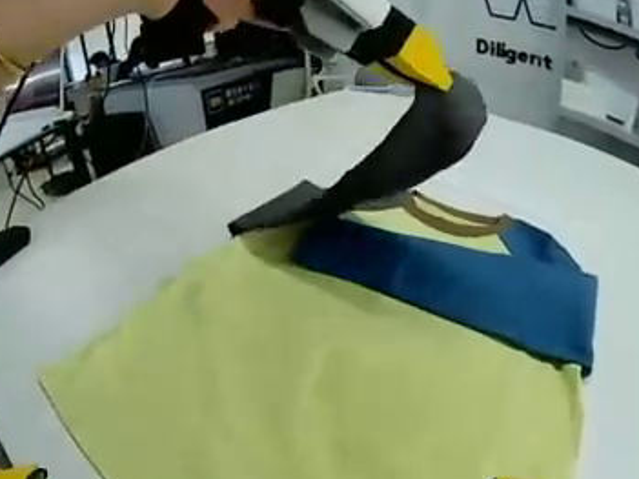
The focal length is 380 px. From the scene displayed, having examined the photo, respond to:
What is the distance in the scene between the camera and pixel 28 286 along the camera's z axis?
1.118 feet

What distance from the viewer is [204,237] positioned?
0.41 meters

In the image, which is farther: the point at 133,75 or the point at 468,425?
the point at 133,75

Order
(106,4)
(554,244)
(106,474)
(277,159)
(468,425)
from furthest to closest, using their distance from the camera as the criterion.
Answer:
(277,159)
(554,244)
(468,425)
(106,474)
(106,4)

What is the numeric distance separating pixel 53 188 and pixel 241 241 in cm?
316.5

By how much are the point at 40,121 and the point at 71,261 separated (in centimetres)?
38.0

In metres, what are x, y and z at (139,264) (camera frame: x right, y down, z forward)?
(-0.186, 0.023, 0.367)

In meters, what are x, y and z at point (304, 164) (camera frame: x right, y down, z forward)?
(-0.020, -0.116, 0.588)

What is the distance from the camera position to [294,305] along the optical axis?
1.003 ft

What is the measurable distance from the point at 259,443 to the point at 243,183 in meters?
0.40

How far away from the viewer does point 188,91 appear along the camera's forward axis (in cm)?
206.5

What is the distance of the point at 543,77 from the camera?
207.7cm

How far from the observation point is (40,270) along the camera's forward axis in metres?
0.37

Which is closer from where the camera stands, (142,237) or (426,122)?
(426,122)

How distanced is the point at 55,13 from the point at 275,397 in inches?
10.17

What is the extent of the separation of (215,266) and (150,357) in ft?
0.39

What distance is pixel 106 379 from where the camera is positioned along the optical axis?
0.24m

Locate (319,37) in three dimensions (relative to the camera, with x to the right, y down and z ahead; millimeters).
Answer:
(4, -113, 193)

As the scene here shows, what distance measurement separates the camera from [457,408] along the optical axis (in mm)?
220

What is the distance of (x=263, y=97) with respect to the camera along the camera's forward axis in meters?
2.42

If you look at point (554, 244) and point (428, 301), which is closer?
point (428, 301)

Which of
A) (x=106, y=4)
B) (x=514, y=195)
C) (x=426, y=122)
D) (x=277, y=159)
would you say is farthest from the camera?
(x=277, y=159)

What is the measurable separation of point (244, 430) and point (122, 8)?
0.25 m
